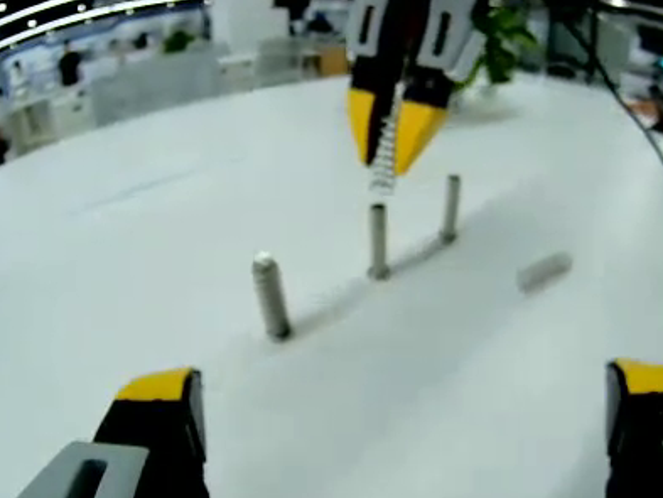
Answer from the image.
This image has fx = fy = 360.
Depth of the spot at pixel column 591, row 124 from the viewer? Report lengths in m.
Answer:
0.647
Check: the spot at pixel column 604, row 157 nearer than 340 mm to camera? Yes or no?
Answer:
No
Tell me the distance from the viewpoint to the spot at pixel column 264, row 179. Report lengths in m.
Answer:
0.434
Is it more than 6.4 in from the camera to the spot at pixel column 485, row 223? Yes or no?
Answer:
Yes
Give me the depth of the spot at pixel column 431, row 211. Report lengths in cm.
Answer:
34.2
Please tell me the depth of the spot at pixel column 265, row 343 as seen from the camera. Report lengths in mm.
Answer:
219
